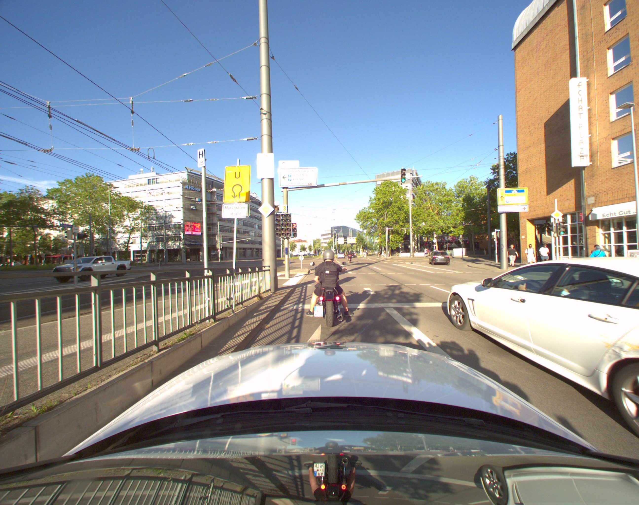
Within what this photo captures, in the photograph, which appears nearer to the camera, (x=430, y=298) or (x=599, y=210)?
(x=430, y=298)

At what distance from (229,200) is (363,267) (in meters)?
18.4

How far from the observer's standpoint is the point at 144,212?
2192 inches

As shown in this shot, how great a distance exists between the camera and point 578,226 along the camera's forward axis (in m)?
16.8

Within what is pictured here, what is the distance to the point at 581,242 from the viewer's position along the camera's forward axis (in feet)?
55.0

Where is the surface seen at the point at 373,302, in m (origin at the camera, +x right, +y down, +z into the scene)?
(1.48, 1.52, 7.12)

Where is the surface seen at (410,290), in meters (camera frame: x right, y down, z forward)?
(3.41, 1.52, 9.38)

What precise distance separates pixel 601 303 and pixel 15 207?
63898 millimetres

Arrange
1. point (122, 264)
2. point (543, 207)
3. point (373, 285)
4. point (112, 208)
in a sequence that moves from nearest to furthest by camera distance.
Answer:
point (373, 285) < point (543, 207) < point (122, 264) < point (112, 208)

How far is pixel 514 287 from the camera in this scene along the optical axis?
3451 millimetres

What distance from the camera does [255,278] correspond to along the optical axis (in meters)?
6.85

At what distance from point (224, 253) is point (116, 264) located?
59643 mm

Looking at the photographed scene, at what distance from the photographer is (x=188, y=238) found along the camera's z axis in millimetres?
65883

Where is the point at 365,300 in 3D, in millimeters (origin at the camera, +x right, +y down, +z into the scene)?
(1328, 1544, 7629)

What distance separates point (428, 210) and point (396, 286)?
5668 cm

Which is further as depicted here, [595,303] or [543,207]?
[543,207]

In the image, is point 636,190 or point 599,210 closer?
point 636,190

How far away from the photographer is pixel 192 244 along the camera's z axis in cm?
6599

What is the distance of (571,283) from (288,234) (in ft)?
40.5

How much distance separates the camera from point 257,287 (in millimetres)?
6981

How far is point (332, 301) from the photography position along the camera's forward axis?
480 centimetres

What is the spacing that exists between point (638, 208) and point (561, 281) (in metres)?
17.6

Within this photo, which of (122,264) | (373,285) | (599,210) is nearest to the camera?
(373,285)
